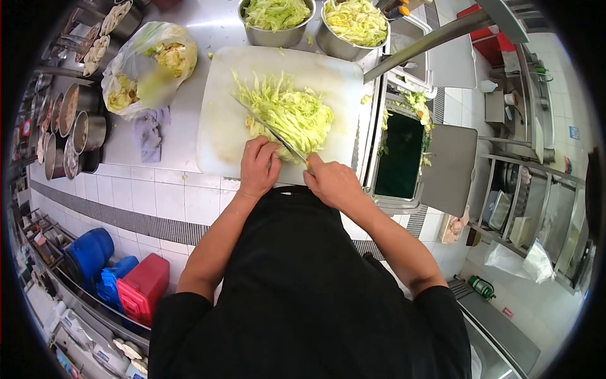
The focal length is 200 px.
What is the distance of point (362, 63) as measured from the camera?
441 millimetres

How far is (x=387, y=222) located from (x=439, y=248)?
2309 millimetres

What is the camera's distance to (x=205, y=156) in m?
0.42

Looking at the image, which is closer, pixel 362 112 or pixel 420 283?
pixel 420 283

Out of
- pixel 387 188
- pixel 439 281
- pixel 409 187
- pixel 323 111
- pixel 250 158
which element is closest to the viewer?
pixel 439 281

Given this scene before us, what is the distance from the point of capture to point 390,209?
0.76m

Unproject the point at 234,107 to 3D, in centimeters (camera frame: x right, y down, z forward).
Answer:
(-16.6, -20.9, 40.4)

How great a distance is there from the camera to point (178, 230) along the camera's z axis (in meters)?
1.32

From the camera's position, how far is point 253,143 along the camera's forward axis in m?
0.38

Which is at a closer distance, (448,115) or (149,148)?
(149,148)

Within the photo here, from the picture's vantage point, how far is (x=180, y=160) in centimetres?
44.5

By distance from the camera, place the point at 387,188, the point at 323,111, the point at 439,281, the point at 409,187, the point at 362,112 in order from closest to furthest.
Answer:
the point at 439,281 → the point at 323,111 → the point at 362,112 → the point at 409,187 → the point at 387,188

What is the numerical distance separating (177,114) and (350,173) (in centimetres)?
46.8

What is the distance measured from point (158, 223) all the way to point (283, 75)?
1.57 metres

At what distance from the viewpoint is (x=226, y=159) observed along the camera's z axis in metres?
0.43

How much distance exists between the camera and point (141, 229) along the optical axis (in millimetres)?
1255

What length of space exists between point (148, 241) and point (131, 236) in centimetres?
21.7

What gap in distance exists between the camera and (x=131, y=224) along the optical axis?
121.4 centimetres

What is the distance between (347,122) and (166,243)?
164.0cm

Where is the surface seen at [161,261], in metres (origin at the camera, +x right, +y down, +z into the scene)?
(-1.269, 0.578, 1.317)

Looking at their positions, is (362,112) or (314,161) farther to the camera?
(362,112)

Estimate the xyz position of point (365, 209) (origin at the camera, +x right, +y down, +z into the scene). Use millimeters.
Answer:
(112, 24, 341)

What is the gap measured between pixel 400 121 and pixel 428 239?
4.510 ft
